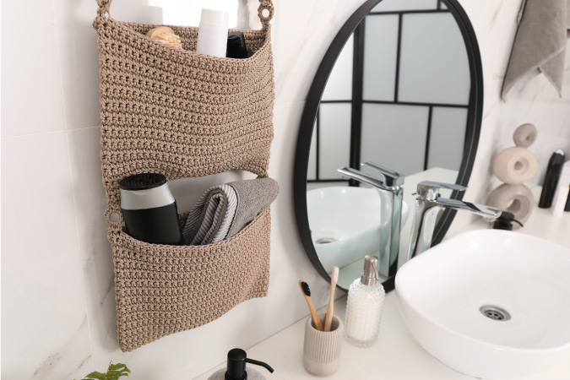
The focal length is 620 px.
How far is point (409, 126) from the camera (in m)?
1.399
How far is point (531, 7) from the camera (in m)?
1.608
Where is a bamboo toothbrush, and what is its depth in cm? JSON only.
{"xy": [332, 299], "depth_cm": 112.8}
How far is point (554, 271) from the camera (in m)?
1.346
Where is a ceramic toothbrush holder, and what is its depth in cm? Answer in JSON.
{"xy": [323, 347], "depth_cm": 111.2}
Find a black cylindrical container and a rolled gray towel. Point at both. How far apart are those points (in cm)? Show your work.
Black cylindrical container: pixel (149, 209), depth ~ 85.1 cm
Rolled gray towel: pixel (228, 209), depth ~ 91.0 cm
Offset across the image ~ 10.2 cm
Depth offset = 91.0 - 85.1 = 5.9 cm
Distance = sqrt(offset across the image**2 + depth offset**2) = sqrt(10.2**2 + 5.9**2) = 11.8 cm
